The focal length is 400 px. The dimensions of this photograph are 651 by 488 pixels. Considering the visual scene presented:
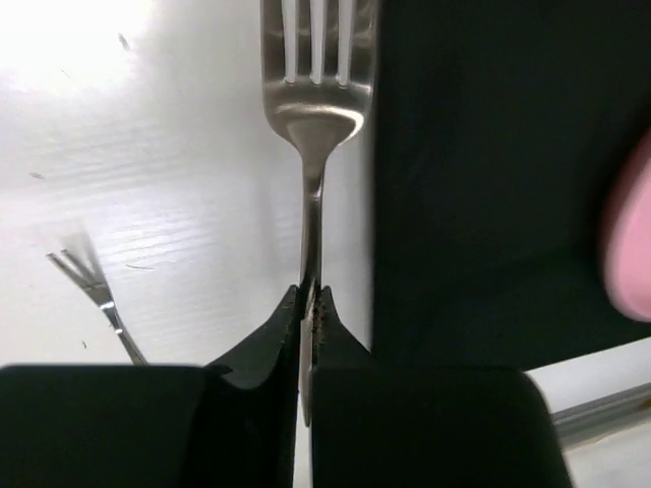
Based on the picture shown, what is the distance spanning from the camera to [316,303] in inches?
4.90

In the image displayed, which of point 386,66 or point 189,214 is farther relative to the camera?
point 189,214

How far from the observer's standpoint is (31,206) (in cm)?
16.0

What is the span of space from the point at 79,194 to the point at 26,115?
33 millimetres

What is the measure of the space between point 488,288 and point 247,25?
195 millimetres

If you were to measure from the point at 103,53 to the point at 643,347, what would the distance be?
44.9cm

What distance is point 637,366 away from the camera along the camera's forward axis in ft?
1.214

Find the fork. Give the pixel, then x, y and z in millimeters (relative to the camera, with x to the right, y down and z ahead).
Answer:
(316,113), at (-2, -38, 113)

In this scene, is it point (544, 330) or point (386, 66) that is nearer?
point (386, 66)

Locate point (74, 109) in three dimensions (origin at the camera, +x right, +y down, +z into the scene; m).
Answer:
(-0.093, -0.051, 0.147)

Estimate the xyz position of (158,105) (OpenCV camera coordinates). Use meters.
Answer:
(-0.065, -0.055, 0.153)

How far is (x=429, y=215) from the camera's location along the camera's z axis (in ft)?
0.671

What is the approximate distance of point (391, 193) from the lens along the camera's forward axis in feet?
0.625

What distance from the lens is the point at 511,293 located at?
0.833 feet

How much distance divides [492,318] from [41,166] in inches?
10.17

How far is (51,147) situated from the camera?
0.151 meters

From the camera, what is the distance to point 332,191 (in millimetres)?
192

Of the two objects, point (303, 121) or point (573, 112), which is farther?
point (573, 112)
